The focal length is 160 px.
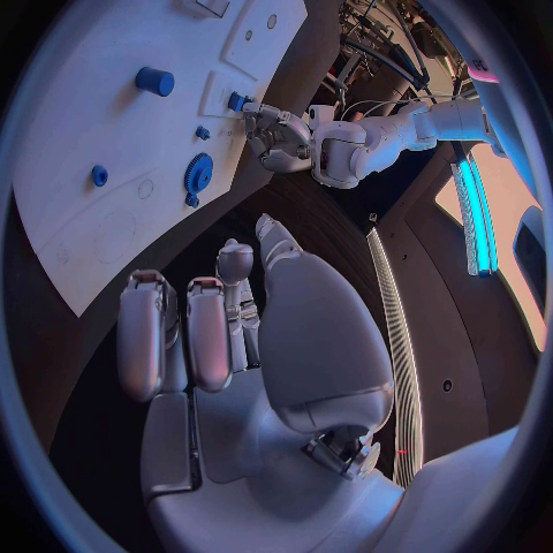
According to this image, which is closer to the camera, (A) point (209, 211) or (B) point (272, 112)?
(B) point (272, 112)

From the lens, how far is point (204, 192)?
289mm

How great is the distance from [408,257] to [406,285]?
0.383 meters

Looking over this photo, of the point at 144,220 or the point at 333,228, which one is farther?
the point at 333,228

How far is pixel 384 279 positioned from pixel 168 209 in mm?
2459

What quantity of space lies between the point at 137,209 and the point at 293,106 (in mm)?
516

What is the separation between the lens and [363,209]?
8.129ft

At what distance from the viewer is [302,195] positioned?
5.489ft

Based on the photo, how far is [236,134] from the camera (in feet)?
0.841

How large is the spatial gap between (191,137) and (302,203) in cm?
152.9

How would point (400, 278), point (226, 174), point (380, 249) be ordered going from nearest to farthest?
point (226, 174)
point (400, 278)
point (380, 249)

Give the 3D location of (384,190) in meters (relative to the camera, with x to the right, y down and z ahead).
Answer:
(2.120, -1.306, 2.315)

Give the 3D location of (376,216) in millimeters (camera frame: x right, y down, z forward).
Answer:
(1987, -931, 2492)

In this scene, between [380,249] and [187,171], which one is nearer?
[187,171]

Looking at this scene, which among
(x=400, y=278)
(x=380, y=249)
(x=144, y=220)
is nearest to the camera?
(x=144, y=220)

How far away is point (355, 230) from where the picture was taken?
7.924ft

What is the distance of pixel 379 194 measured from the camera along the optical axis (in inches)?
92.59

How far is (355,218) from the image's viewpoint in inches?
100.63

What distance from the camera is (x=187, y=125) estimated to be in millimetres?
145

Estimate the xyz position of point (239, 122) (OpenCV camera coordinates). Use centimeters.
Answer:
(-6.2, -23.4, 23.6)

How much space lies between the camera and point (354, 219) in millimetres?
2567

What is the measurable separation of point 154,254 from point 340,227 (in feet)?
7.015

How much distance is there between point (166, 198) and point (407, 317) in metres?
2.055
